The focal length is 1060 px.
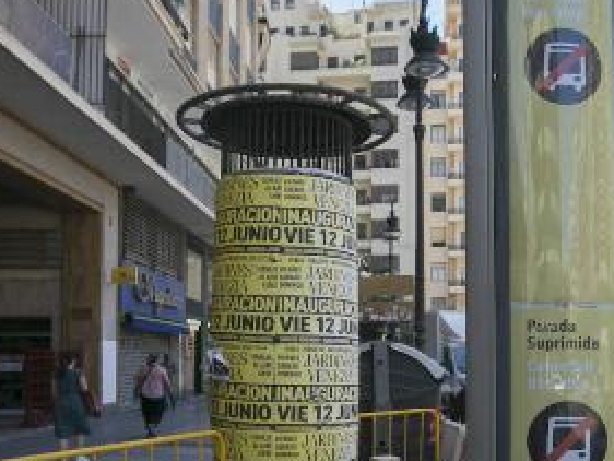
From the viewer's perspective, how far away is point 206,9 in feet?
113

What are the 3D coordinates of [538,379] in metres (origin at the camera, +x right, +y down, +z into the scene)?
(0.76, 0.49, 3.54)

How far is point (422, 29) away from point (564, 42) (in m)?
12.5

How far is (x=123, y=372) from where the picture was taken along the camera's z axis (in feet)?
82.9

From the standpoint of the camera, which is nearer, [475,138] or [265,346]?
[475,138]

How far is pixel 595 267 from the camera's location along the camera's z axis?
357cm

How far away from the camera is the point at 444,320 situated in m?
31.5

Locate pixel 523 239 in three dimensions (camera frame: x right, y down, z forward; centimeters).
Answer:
(72, 3, 356)

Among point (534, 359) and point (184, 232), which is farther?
point (184, 232)

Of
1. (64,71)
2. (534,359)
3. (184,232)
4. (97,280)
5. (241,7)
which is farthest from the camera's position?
(241,7)

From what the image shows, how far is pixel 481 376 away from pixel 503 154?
0.75 metres

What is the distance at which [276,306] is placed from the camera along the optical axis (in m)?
8.37

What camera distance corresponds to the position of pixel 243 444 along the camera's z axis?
8374 mm

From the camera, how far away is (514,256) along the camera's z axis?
3556 millimetres

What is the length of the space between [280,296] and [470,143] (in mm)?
4847

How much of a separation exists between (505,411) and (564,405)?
0.19m

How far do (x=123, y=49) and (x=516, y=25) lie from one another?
24.0m

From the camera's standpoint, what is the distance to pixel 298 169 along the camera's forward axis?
343 inches

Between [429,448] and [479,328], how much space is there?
827cm

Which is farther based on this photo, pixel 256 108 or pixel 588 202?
pixel 256 108

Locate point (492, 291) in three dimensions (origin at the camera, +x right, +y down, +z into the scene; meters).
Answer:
(0.62, 0.20, 3.57)

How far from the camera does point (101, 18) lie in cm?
1996

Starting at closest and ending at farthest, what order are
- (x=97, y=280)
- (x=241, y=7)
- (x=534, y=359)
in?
(x=534, y=359) < (x=97, y=280) < (x=241, y=7)
